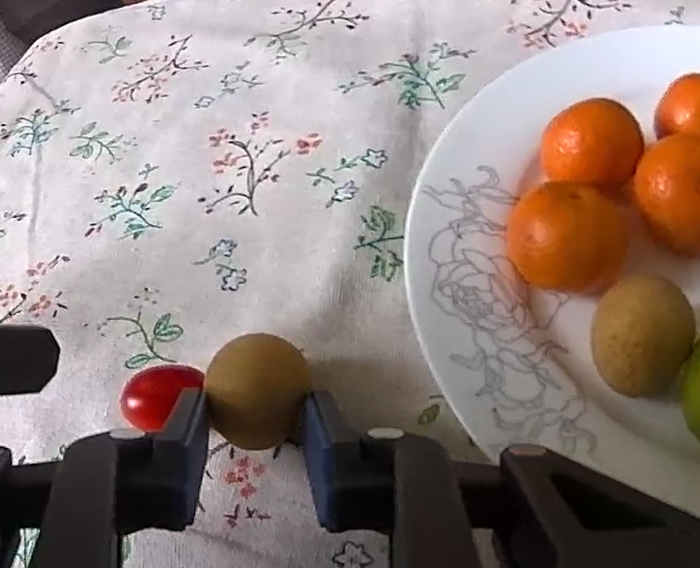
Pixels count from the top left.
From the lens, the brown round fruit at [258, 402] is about 5.5 inches away.
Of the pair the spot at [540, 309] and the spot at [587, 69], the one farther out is the spot at [587, 69].
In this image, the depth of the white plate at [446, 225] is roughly 7.6 inches.
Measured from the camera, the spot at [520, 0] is 10.7 inches away.
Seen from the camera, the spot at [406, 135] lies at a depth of 9.5 inches.
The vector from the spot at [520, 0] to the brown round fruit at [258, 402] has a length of 8.9 inches.
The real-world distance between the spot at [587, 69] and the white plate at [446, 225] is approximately 3.7 inches.
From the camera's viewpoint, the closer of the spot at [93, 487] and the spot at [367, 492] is the spot at [93, 487].
